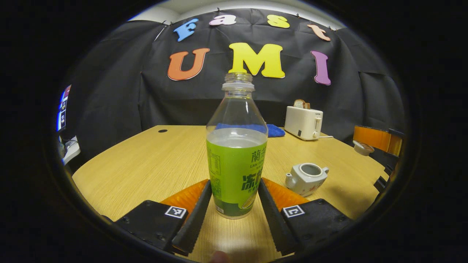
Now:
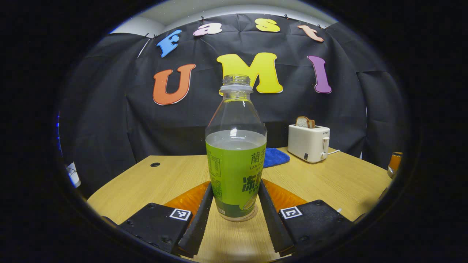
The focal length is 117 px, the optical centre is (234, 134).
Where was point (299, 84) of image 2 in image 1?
[300, 73]
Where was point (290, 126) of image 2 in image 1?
[288, 107]
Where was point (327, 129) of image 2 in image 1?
[320, 112]
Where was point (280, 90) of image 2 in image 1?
[283, 76]
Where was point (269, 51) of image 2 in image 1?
[276, 43]
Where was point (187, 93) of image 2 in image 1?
[200, 71]
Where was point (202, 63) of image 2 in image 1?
[216, 48]
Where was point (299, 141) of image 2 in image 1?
[294, 119]
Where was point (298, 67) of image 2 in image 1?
[301, 59]
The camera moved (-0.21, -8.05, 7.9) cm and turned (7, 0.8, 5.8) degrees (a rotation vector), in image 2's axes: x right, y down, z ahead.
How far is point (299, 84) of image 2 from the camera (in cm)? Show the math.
Same point in image 1: (300, 73)
Lens distortion: too large to triangulate
Depth ≈ 54.6 cm
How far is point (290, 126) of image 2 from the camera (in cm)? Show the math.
Same point in image 1: (288, 107)
Lens distortion: too large to triangulate
Depth ≈ 52.2 cm
